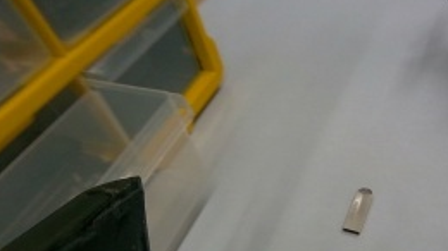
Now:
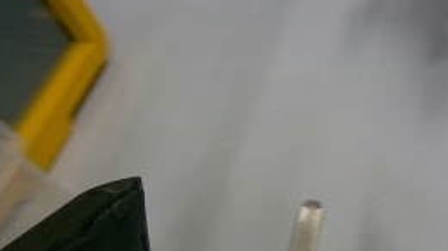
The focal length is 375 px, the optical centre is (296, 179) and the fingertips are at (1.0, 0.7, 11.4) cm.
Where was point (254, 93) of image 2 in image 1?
[326, 114]
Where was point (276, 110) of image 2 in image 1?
[343, 126]
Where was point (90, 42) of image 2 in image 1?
[213, 71]
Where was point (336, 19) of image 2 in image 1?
[396, 66]
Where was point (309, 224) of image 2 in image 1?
[361, 204]
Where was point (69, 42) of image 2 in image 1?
[200, 70]
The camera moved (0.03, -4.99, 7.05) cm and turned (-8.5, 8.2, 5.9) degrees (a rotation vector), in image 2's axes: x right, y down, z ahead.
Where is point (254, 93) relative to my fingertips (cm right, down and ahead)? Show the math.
Match in image 1: (326, 114)
Lens distortion: small
Corrected for the turn = (326, 114) rotated by (8.5, -8.2, -5.9) degrees = (262, 55)
Disparity in y = 55 - 93 = -38 px
Pixels from centre = 55 - 179 = -124 px
Depth = (focal length × move down - pixels from centre × move ahead) / disparity = (375 × (-4.99) - (-124) × 7.05) / (-38) = (-1871.25 - (-874.2)) / (-38) = -997.05 / (-38) = 26.2 cm
Right of the camera = (x - centre x) × depth / focal length = (254 - 296) × 26.2 / 375 = -2.9 cm
Down from the camera = (y - centre y) × depth / focal length = (93 - 179) × 26.2 / 375 = -6.0 cm
Offset = (right, down, depth) - fingertips = (-2.9, -6.0, 26.2) - (1.0, 0.7, 11.4) = (-3.9, -6.7, 14.8) cm
Is that point where the fingertips would close? no
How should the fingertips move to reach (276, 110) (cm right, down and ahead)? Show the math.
Match in image 1: (343, 126)
Lens distortion: small
Corrected for the turn = (343, 126) rotated by (8.5, -8.2, -5.9) degrees = (281, 66)
Disparity in y = 66 - 110 = -44 px
Pixels from centre = 66 - 179 = -113 px
Depth = (focal length × move down - pixels from centre × move ahead) / disparity = (375 × (-4.99) - (-113) × 7.05) / (-44) = (-1871.25 - (-796.65)) / (-44) = -1074.6 / (-44) = 24.4 cm
Right of the camera = (x - centre x) × depth / focal length = (276 - 296) × 24.4 / 375 = -1.3 cm
Down from the camera = (y - centre y) × depth / focal length = (110 - 179) × 24.4 / 375 = -4.5 cm
Offset = (right, down, depth) - fingertips = (-1.3, -4.5, 24.4) - (1.0, 0.7, 11.4) = (-2.3, -5.2, 13.0) cm
Is that point where the fingertips would close? no
